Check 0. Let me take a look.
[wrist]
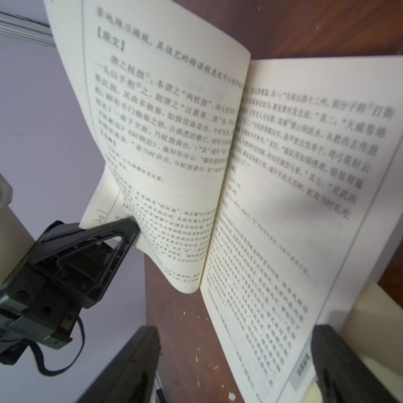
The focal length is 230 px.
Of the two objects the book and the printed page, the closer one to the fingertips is the book.
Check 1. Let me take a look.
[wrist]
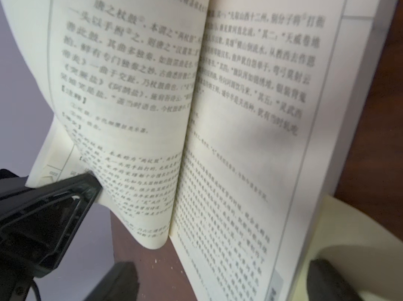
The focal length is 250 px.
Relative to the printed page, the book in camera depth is farther.
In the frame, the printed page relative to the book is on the right.
